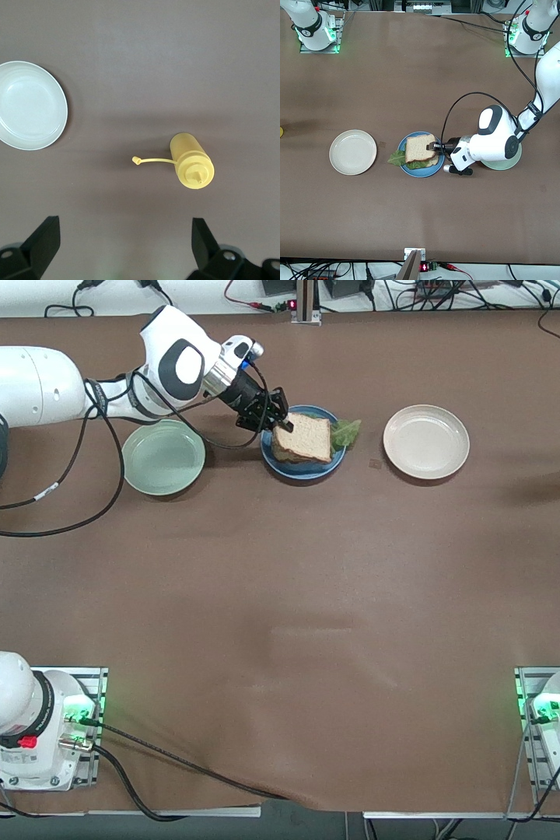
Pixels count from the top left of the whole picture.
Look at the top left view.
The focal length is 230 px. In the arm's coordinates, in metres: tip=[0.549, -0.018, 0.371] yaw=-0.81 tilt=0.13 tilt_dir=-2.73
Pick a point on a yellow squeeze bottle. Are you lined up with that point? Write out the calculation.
Yellow squeeze bottle: pixel (190, 163)
Where the gripper would land: (143, 129)
Offset right in the image ≈ 0.079 m
Offset up in the image ≈ -0.020 m
Image right, in the arm's axes = (cos(yaw), sin(yaw)) = (cos(-0.81), sin(-0.81)) = (0.689, -0.724)
Image up, in the arm's axes = (-sin(yaw), cos(yaw)) = (0.724, 0.689)
Move = offset right · image right + offset up · image up = 0.079 · (0.689, -0.724) + (-0.020) · (0.724, 0.689) = (0.040, -0.071) m
Target = tip + move = (0.549, -0.018) + (0.040, -0.071) = (0.589, -0.089) m
Length of the move = √(0.040² + (-0.071)²) = 0.081 m
Lined up (within 0.02 m)? 0.081 ≥ 0.02, so no
